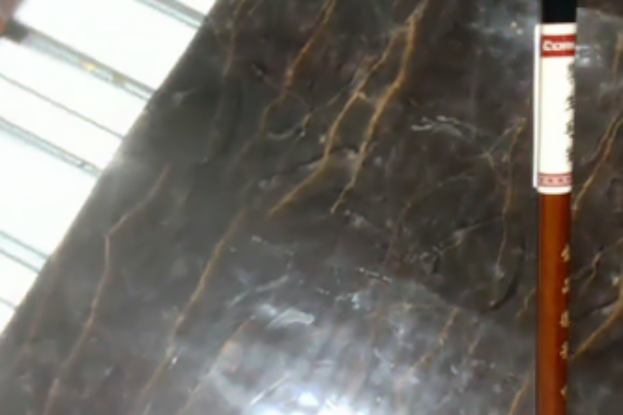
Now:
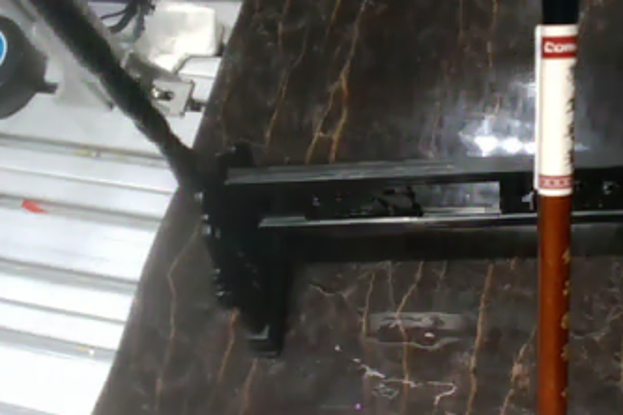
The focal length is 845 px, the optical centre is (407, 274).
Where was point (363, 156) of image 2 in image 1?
out of view
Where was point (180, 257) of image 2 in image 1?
out of view
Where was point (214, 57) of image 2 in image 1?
out of view
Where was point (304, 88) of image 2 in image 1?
out of view
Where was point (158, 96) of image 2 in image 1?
out of view
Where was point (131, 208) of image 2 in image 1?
out of view
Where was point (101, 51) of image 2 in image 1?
out of view
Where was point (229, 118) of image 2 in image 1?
out of view
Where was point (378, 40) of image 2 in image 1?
out of view
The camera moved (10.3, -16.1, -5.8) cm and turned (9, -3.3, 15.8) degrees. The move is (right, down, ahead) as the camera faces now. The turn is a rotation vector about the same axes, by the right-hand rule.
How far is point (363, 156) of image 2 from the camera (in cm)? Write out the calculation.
Match in image 1: out of view, so can't triangulate
Depth by eye ≈ 53.6 cm
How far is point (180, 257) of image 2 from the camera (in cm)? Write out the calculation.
Match in image 1: out of view, so can't triangulate
Depth by eye ≈ 53.3 cm
